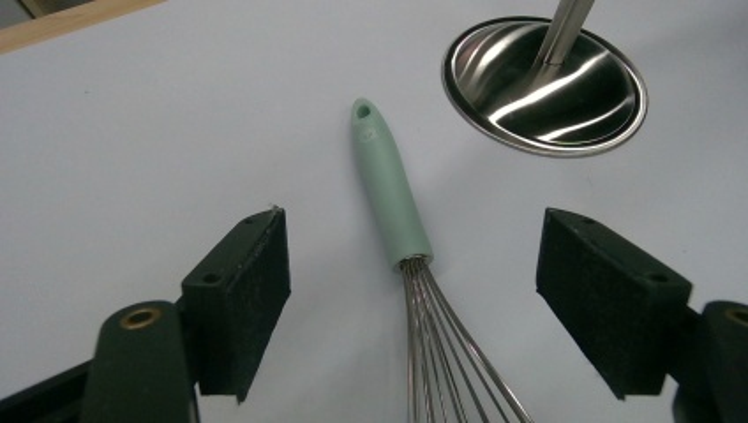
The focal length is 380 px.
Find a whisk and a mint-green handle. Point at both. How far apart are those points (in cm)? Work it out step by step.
Whisk: pixel (457, 390), depth ≈ 17.2 cm
Mint-green handle: pixel (374, 147), depth ≈ 22.0 cm
Offset across the image ≈ 12.4 cm
Depth offset = 22.0 - 17.2 = 4.8 cm
Distance = √(offset across the image² + depth offset²) = √(12.4² + 4.8²) = 13.3 cm
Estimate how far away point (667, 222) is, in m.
0.22
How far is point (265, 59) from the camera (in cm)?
29.2
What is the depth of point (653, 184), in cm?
23.3
